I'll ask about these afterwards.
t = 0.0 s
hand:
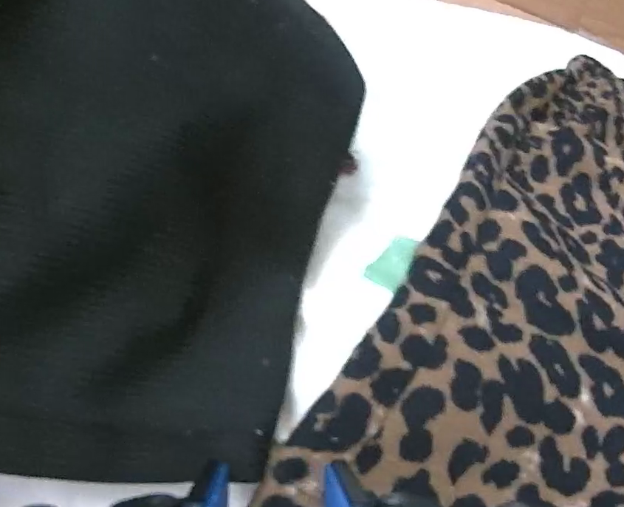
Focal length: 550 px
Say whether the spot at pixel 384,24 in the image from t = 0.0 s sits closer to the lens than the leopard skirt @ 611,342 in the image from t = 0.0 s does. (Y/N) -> N
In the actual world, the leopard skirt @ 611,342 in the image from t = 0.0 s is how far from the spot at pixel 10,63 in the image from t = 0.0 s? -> 24.0 centimetres
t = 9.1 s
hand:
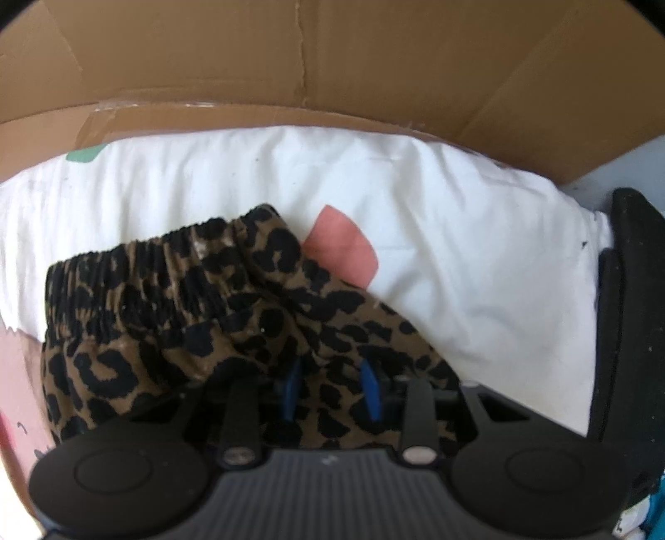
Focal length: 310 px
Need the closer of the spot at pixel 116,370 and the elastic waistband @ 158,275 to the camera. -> The spot at pixel 116,370
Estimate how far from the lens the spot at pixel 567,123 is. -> 13.5 centimetres
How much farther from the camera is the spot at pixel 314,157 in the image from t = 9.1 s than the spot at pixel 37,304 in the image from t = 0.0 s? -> 2.7 centimetres
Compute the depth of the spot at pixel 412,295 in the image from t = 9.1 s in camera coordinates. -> 15.7 centimetres
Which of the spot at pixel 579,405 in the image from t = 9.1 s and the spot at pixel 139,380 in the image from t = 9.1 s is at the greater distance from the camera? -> The spot at pixel 579,405 in the image from t = 9.1 s
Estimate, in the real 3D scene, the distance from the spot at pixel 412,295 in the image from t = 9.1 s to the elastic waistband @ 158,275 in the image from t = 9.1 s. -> 12.8 centimetres
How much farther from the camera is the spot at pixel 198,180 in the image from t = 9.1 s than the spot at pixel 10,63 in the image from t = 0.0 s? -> 2.6 centimetres
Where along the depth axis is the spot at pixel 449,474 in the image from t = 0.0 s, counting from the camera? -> 16.9 centimetres
